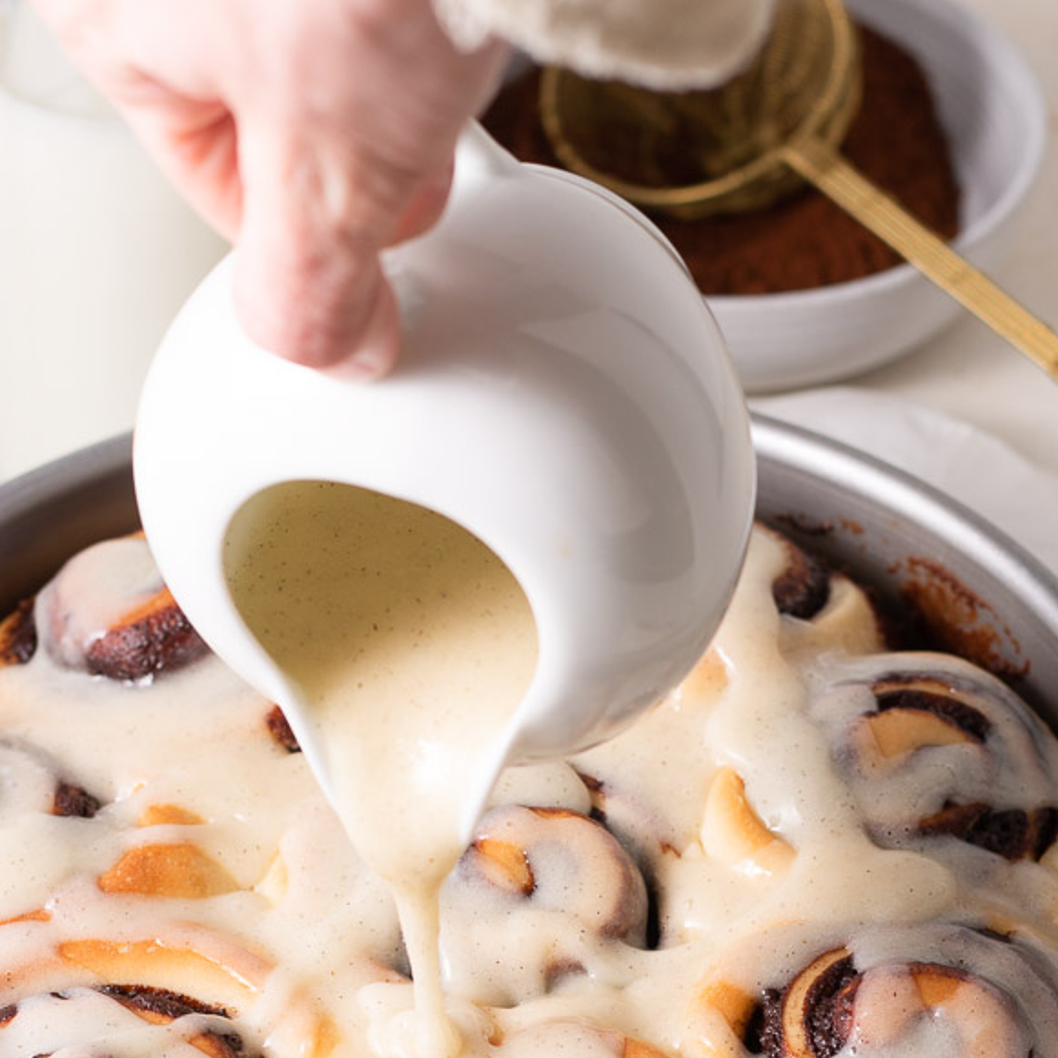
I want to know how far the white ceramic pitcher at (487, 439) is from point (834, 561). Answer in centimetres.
It comes to 22.6 cm.
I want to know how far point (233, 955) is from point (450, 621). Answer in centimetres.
It comes to 9.6 cm.
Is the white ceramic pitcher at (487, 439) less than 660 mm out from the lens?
yep
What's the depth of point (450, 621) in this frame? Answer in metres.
Its depth is about 0.471 m.
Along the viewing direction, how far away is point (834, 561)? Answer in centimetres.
Close to 64.2 cm.
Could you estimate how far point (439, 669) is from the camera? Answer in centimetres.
Around 47.1 cm.
